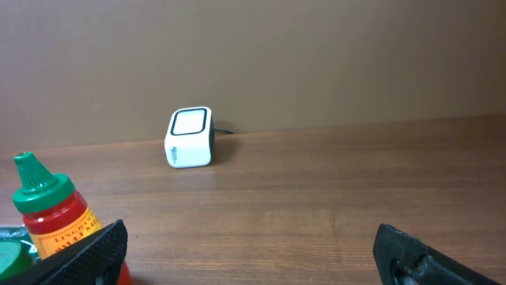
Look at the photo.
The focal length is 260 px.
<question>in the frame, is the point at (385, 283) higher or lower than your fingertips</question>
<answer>Lower.</answer>
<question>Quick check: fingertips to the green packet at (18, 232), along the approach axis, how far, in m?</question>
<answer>Approx. 0.201m.</answer>
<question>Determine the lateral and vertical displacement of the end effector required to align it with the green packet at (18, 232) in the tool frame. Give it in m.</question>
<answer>Left: 0.331m and down: 0.196m.</answer>
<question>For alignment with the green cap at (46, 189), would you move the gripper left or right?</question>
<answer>Left.</answer>
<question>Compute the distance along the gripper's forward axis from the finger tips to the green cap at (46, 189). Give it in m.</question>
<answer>Approx. 0.097m.</answer>
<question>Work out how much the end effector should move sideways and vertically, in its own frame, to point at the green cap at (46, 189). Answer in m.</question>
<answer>Left: 0.165m and down: 0.049m.</answer>
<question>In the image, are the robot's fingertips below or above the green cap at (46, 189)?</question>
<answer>Below.</answer>
